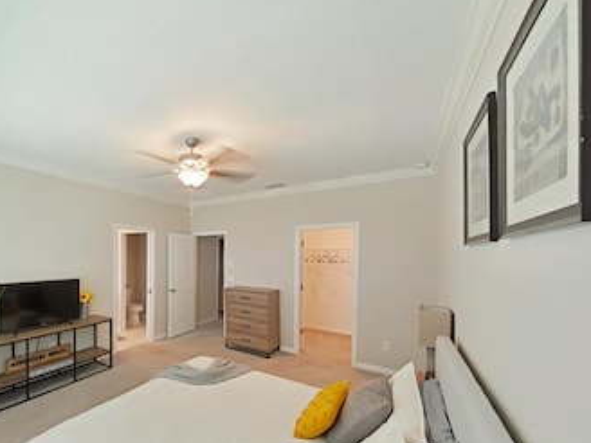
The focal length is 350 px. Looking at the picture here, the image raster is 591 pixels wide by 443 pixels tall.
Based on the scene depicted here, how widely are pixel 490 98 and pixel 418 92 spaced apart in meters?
0.89

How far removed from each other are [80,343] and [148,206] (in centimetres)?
222

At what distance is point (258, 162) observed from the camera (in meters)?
3.78

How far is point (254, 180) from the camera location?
4629 mm

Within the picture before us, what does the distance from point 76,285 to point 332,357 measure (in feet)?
11.4

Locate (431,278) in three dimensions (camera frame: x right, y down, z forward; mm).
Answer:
(1374, 691, 4569)

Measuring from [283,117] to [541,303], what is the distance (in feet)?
6.41

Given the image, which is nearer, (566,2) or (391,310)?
(566,2)

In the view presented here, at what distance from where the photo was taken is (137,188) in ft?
15.1

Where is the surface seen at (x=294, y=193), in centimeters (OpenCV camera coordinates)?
(-14, -35, 522)

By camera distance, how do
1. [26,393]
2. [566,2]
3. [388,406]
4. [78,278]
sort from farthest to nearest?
[78,278]
[26,393]
[388,406]
[566,2]

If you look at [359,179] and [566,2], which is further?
[359,179]

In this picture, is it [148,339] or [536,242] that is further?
[148,339]

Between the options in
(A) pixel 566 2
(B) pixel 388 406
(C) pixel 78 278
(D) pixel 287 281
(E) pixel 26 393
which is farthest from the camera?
(D) pixel 287 281

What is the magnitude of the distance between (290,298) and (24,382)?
346 cm

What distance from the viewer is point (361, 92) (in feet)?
8.17

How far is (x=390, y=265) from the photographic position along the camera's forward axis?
15.6ft

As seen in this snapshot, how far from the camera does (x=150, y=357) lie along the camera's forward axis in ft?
13.8

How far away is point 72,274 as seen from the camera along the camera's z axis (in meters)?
3.63

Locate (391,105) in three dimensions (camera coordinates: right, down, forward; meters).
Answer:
(0.54, -0.75, 2.75)

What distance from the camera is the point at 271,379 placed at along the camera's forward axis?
2.61m

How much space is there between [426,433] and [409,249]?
3.04 meters

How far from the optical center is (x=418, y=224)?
4.64 m
